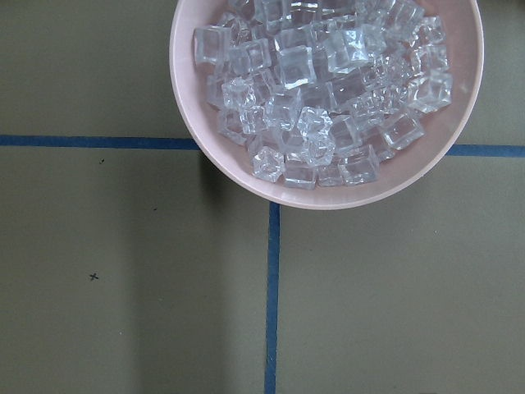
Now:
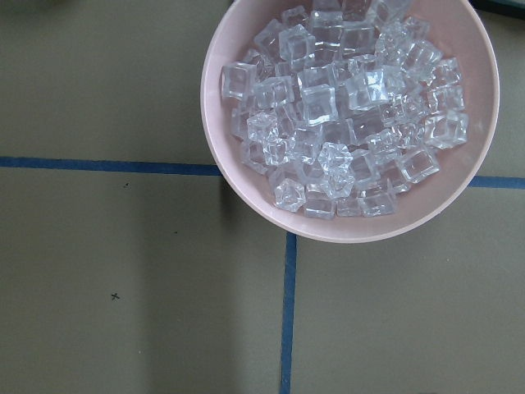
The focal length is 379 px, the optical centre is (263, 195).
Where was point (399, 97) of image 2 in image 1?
[381, 58]
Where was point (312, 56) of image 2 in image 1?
[289, 17]
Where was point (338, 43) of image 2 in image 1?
[316, 4]
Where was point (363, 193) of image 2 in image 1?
[345, 160]
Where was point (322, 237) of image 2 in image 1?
[301, 204]
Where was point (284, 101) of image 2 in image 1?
[261, 66]
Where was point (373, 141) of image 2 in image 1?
[354, 105]
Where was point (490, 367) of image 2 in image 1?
[479, 340]
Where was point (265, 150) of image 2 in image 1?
[242, 118]
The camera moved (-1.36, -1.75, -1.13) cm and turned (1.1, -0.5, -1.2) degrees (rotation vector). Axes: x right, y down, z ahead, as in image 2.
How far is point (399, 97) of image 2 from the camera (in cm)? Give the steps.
In image 1: (381, 58)
Lens distortion: small
Corrected for the turn = (381, 58) rotated by (-1.1, 0.5, 1.2) degrees = (387, 68)
Parallax in y = 68 - 97 = -29 px
Pixels from centre = 68 - 195 = -127 px
Depth = (focal length * move down - pixels from centre * move ahead) / parallax = (379 * (-1.75) - (-127) * (-1.13)) / (-29) = (-663.25 - 143.51) / (-29) = -806.76 / (-29) = 27.8 cm
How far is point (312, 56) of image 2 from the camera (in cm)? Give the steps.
In image 1: (289, 17)
Lens distortion: small
Corrected for the turn = (289, 17) rotated by (-1.1, 0.5, 1.2) degrees = (296, 26)
Parallax in y = 26 - 56 = -30 px
Pixels from centre = 26 - 195 = -169 px
Depth = (focal length * move down - pixels from centre * move ahead) / parallax = (379 * (-1.75) - (-169) * (-1.13)) / (-30) = (-663.25 - 190.97) / (-30) = -854.22 / (-30) = 28.5 cm
